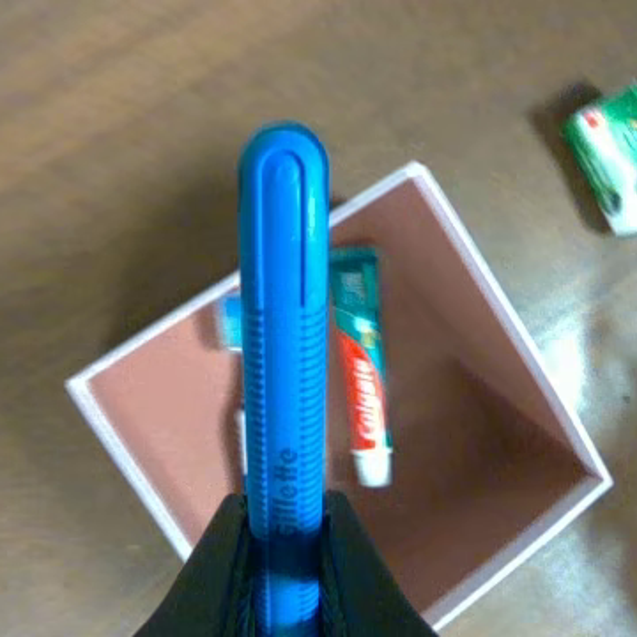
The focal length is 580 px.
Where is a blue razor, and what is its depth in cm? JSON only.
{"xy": [283, 165], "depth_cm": 6.4}
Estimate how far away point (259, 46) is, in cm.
36.1
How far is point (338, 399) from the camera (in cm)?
35.9
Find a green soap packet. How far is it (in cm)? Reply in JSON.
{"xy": [614, 133], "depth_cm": 37.1}
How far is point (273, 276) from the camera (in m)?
0.068
